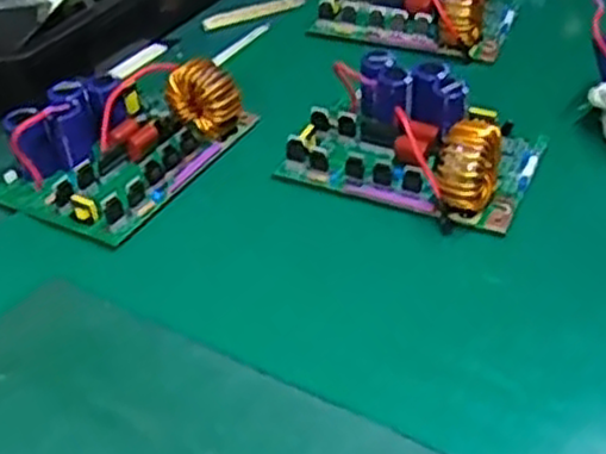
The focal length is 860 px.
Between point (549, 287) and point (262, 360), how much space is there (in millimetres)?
206

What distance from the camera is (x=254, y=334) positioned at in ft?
1.89

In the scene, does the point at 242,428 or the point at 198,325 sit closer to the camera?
the point at 242,428

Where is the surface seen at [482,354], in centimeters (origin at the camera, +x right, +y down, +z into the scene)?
(11.7, 8.3, 55.4)

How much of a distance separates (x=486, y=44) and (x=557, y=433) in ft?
1.48

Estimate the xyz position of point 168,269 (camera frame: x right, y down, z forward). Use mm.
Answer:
(-97, 31, 627)

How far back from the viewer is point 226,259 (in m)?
0.62

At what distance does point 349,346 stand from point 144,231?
19.6 centimetres

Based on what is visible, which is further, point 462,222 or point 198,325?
point 462,222

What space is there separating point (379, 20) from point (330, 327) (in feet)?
1.32

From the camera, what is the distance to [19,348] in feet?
1.86

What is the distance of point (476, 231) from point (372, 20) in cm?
31.5

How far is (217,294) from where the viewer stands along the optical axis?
60.0 cm

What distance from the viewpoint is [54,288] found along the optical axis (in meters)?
0.62

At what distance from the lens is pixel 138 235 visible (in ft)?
2.16

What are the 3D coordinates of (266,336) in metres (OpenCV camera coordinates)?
(-0.024, 0.073, 0.574)

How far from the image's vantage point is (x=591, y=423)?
0.51 metres

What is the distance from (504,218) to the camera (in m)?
0.64

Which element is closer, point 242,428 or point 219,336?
point 242,428

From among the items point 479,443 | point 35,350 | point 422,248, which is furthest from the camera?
point 422,248

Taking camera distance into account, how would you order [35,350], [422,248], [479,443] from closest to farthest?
[479,443] → [35,350] → [422,248]

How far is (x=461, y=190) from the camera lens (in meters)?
0.63

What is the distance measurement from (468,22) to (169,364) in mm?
440
